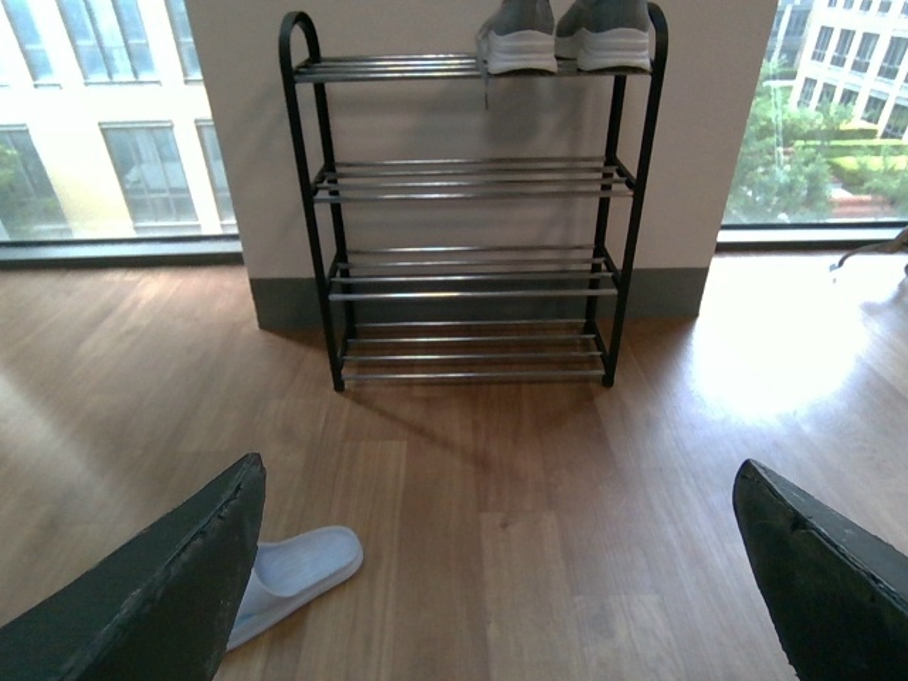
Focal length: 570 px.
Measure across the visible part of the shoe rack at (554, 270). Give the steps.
Real span ~ 50.4 cm
Opposite edges: (303, 202), (645, 194)
Span in the image = sqrt((645 - 303)**2 + (202 - 194)**2) = 342 px
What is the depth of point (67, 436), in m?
0.89
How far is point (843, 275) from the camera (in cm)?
131.7
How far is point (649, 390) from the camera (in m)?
0.97
